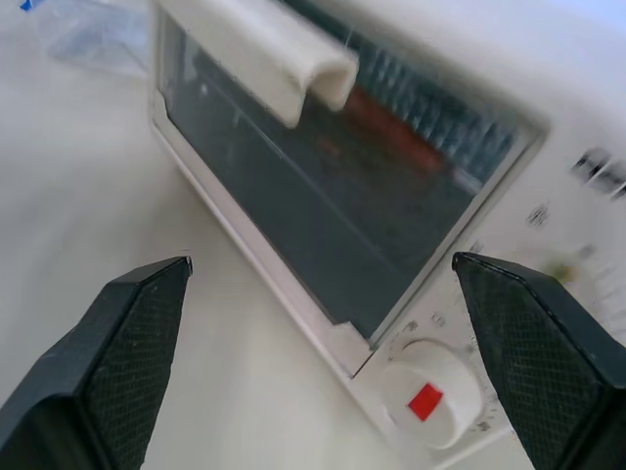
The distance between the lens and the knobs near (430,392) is 5.8 in.
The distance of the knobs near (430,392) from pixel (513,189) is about 3.2 in.
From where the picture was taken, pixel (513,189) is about 4.6 in away.
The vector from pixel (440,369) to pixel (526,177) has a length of 3.0 in.
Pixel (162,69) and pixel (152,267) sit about 9.4 in from each other.
